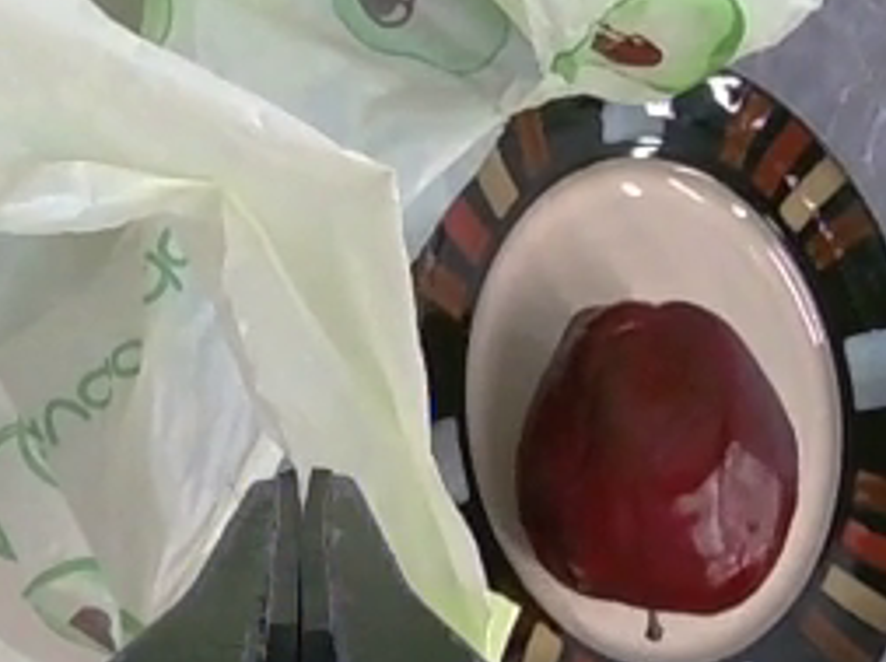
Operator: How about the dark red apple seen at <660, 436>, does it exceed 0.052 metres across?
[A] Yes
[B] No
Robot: [A]
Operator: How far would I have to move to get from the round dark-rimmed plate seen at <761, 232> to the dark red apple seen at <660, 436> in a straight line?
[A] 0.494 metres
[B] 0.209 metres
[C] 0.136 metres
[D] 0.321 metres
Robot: [C]
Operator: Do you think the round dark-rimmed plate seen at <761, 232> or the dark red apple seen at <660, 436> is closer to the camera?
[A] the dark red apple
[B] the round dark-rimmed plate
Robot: [A]
